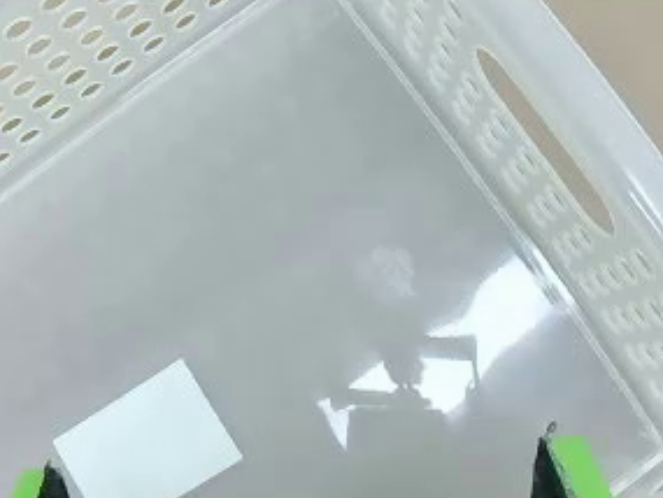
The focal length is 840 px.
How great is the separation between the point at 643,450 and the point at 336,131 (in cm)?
13.2

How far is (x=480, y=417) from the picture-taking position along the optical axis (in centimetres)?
23.9

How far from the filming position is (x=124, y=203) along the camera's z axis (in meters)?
0.253

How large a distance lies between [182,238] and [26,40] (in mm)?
76

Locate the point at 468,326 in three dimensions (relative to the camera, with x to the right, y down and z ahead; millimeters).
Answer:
(40, 23, 242)

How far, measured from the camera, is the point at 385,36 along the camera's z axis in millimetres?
250

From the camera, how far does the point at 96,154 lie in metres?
0.256

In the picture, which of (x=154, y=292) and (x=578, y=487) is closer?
(x=578, y=487)

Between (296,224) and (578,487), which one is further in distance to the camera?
(296,224)

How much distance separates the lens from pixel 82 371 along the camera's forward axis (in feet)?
0.817

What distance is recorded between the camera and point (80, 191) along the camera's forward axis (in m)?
0.255

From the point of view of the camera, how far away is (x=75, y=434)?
247 mm

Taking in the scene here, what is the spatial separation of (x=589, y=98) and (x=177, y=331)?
138 mm

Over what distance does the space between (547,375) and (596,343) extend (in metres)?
0.017

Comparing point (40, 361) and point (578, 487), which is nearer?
point (578, 487)

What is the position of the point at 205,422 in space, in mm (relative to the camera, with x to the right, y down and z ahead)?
(-37, 52, 245)

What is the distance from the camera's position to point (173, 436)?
0.804 ft

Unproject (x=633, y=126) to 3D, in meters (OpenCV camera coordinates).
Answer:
(0.065, -0.026, 0.173)

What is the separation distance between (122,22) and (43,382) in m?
0.113

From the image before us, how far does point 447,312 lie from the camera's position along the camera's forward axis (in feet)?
0.796

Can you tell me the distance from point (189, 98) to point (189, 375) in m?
0.085
